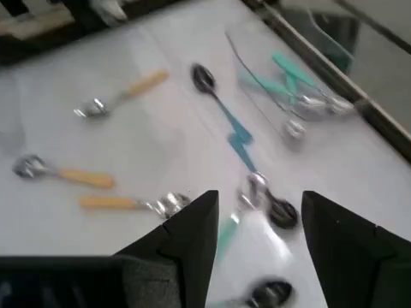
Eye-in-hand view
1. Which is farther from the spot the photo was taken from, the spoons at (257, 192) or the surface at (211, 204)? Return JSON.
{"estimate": "spoons at (257, 192)"}
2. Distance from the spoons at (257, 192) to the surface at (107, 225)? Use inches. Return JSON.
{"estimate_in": 9.5}
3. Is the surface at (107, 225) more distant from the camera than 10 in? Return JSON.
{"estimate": true}
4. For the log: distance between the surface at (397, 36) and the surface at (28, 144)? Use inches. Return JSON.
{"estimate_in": 85.7}
